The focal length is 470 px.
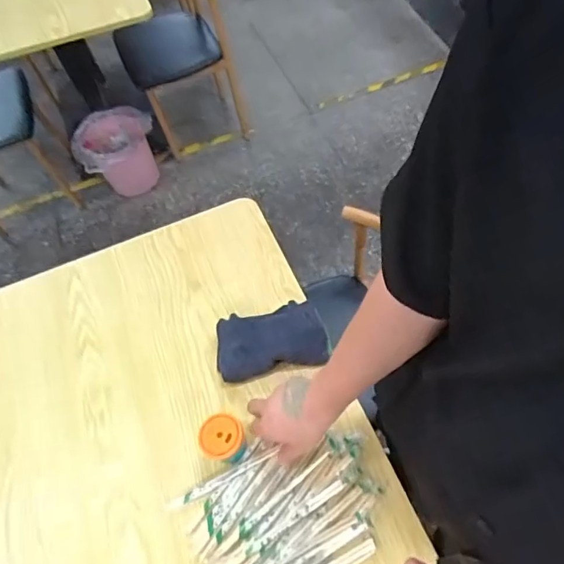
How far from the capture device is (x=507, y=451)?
31.9 centimetres

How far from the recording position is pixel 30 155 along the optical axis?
180.0cm

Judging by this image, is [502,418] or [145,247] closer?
[502,418]

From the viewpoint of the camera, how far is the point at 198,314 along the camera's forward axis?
0.851 meters

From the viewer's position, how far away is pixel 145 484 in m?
0.698

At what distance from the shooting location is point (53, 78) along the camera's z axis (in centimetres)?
190.2

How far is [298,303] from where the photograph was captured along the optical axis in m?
0.833

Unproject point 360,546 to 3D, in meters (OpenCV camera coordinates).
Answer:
(0.107, 0.345, 0.632)

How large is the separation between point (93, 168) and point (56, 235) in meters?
0.281

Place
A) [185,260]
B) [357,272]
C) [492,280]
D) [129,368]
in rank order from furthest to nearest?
[357,272], [185,260], [129,368], [492,280]

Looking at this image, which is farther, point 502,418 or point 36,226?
point 36,226

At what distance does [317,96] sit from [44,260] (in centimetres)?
124.4

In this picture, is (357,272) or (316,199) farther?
(316,199)

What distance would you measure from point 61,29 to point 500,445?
55.27 inches

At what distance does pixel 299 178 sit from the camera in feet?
5.975

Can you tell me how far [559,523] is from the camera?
11.65 inches

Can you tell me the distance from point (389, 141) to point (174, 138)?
867 mm

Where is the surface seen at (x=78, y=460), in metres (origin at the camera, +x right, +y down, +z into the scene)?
(-0.277, 0.245, 0.713)

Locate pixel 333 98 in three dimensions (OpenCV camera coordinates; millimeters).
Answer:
(227, -801, 1977)

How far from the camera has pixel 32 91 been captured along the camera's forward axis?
1783mm

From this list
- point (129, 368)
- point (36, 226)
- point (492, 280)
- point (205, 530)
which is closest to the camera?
point (492, 280)

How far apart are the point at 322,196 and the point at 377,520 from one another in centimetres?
128.0

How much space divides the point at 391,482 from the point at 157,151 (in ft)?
5.266
